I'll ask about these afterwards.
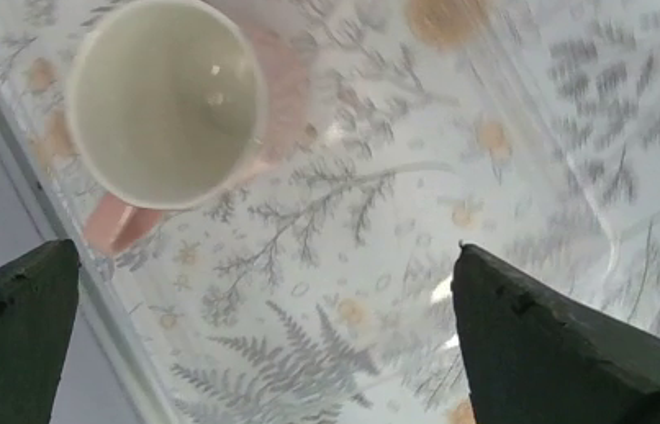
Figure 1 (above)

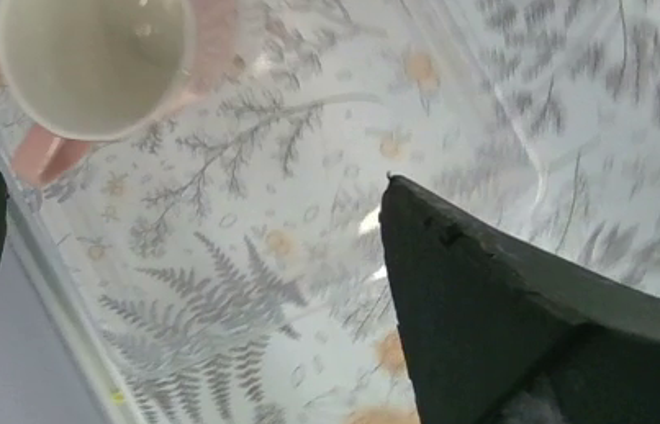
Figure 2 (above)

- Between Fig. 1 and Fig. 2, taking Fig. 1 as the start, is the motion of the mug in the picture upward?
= yes
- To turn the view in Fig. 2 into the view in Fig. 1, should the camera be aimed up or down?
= up
